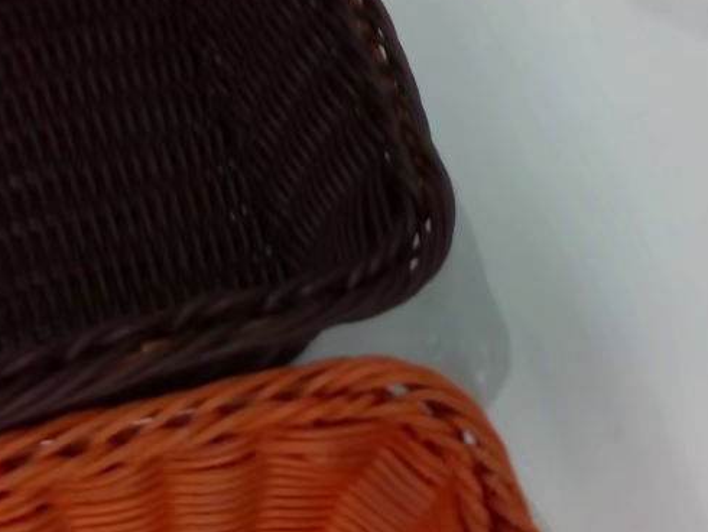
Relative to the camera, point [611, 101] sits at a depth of 385 mm.
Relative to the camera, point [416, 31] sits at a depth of 389 mm.
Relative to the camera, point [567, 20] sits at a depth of 401 mm.
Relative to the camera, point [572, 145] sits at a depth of 374 mm.
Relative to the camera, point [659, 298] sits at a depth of 349 mm.
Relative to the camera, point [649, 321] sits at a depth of 345 mm.
